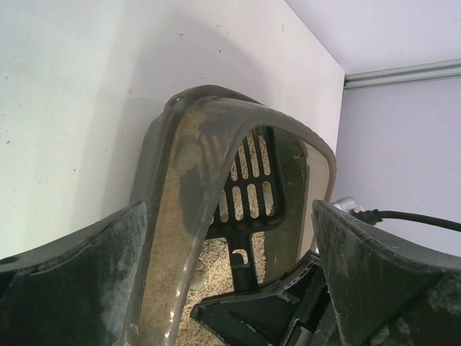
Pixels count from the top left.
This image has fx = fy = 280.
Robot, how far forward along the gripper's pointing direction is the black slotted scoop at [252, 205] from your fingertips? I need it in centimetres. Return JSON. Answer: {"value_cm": 7}
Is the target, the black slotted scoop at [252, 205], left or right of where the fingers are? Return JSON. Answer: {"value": "right"}
